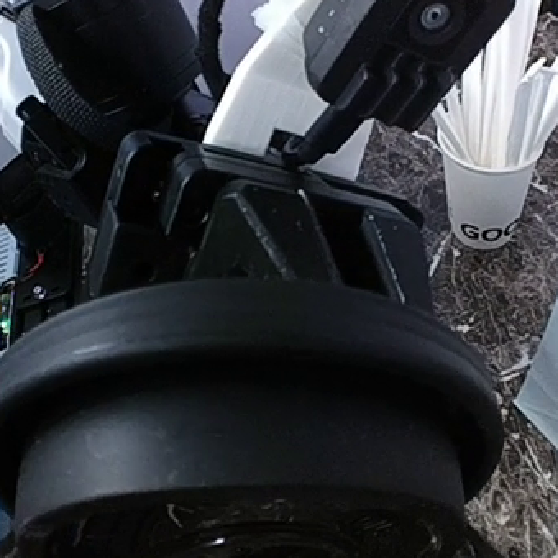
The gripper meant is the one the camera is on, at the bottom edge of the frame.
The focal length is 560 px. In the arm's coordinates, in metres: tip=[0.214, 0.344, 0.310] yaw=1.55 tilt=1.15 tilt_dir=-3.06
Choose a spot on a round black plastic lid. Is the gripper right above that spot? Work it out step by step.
Round black plastic lid: at (238, 430)
Going straight down, the gripper lands at: (241, 552)
Error right in the image ≈ 0.011 m
Error up in the image ≈ 0.003 m
Image right, in the arm's axes = (cos(yaw), sin(yaw)) = (cos(1.55), sin(1.55)) = (0.021, 1.000)
Image up, in the arm's axes = (-sin(yaw), cos(yaw)) = (-1.000, 0.021)
Move = error right * image right + error up * image up = 0.011 * (0.021, 1.000) + 0.003 * (-1.000, 0.021) = (-0.003, 0.011) m
Goal = tip + move = (0.214, 0.344) + (-0.003, 0.011) = (0.211, 0.355) m
Length of the move = sqrt((-0.003)^2 + 0.011^2) = 0.011 m
Lined up (within 0.02 m)? 0.011 < 0.02, so yes
